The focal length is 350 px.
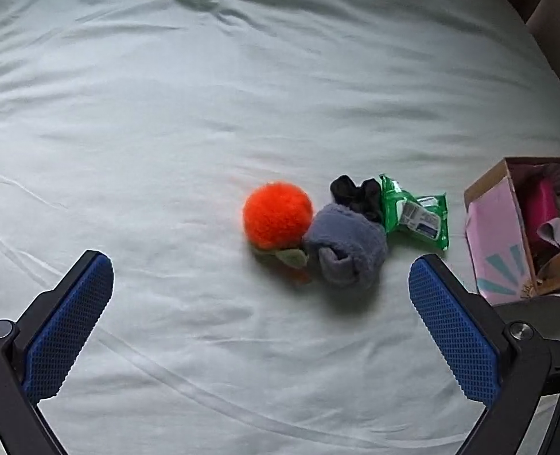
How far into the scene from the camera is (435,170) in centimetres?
46.4

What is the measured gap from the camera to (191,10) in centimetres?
48.9

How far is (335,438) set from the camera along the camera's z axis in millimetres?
341

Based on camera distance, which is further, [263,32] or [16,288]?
[263,32]

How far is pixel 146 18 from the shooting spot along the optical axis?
1.540 feet

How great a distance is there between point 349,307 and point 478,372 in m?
0.324

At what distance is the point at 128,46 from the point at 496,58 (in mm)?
692

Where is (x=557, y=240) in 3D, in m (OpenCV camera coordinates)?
(0.372, 0.040, 0.369)

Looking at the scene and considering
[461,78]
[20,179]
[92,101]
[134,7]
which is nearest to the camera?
[20,179]

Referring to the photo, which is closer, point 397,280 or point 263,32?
point 397,280

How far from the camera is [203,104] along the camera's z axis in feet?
1.438

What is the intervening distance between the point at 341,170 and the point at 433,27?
0.387 meters

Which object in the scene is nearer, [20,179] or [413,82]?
[20,179]

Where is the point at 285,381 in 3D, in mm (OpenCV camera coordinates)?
(7, 167, 355)

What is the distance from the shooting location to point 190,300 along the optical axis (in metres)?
0.366

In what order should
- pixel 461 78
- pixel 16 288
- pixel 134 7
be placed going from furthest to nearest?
pixel 461 78, pixel 134 7, pixel 16 288

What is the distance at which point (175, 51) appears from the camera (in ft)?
1.508

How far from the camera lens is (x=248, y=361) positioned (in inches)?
14.03

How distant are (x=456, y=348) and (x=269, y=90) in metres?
0.442

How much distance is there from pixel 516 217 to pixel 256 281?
30.7 cm

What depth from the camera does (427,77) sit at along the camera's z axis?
51.3 centimetres

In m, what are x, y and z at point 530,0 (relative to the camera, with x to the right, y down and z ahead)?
(0.749, -0.596, 0.668)

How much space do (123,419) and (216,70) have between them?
464 mm
